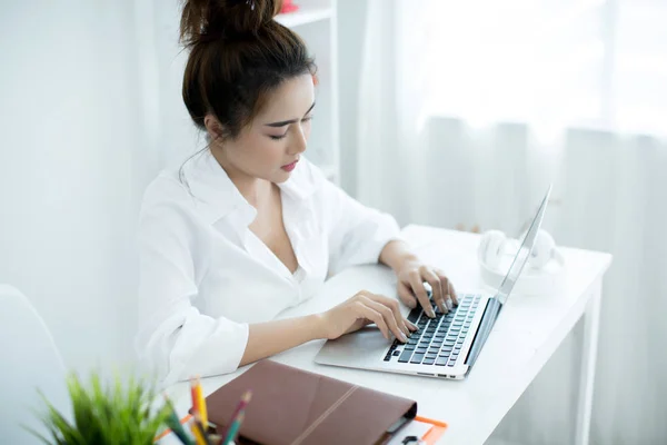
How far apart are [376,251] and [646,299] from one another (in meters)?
0.91

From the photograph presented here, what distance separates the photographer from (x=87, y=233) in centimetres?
216

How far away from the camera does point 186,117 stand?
2191 millimetres

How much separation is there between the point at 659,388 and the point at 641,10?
3.31 feet

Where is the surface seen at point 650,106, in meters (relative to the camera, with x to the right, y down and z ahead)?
(0.82, -0.30, 2.24)

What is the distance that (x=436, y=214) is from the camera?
2.65 meters

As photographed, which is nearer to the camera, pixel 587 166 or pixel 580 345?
pixel 580 345

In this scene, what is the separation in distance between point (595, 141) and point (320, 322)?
1.20 metres

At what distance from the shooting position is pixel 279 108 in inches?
60.6

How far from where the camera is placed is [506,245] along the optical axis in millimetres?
1873

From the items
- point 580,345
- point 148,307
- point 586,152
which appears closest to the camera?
point 148,307

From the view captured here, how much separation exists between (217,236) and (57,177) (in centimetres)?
67

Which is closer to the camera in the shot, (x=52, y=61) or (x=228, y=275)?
(x=228, y=275)

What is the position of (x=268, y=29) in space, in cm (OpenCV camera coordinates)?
(-12, -35, 157)

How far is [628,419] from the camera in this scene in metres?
2.41

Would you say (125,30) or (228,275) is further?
(125,30)

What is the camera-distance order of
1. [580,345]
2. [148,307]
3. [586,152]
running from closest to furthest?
[148,307] → [580,345] → [586,152]

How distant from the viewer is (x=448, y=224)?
8.64 feet

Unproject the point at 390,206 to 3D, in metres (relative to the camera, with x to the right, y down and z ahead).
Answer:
(0.18, -0.05, 2.72)

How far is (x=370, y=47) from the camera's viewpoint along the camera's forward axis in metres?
2.58

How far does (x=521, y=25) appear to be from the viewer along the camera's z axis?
2348 millimetres

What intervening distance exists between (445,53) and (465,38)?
0.26 ft

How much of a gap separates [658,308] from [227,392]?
1493mm
